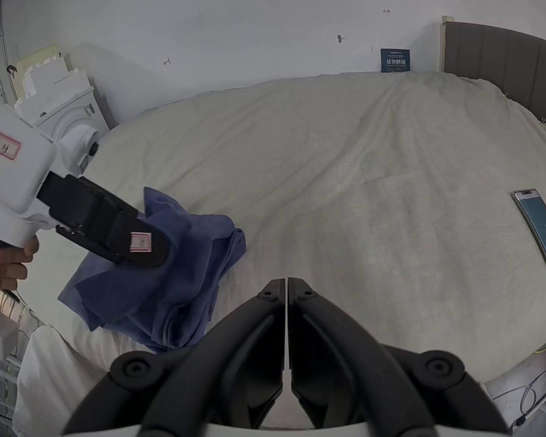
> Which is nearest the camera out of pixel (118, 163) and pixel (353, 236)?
pixel (353, 236)
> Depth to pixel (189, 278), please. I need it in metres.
about 0.199 m
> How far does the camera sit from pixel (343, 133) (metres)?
about 0.395 m
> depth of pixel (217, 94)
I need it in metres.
about 0.898 m
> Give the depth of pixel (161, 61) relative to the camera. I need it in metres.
about 0.930 m
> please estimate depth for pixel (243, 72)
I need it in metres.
about 0.976 m
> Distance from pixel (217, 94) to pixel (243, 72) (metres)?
about 0.229 m
